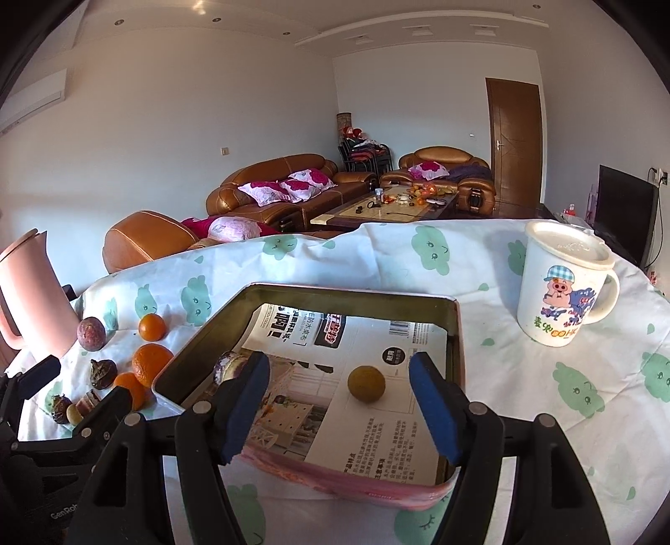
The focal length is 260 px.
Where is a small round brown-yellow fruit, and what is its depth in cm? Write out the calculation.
Location: (366, 383)
Edge pixels: (347, 384), (385, 384)
Apparent span = 385 − 347 = 38 px
Actual span ≈ 2.6 cm
Distance from the camera = focal length × actual span / apparent span = 260 × 2.6 / 38 = 17.8 cm
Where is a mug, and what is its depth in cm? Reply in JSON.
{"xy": [559, 290], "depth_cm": 15.2}
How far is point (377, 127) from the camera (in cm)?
372.7
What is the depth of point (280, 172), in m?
2.77
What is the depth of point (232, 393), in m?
0.08
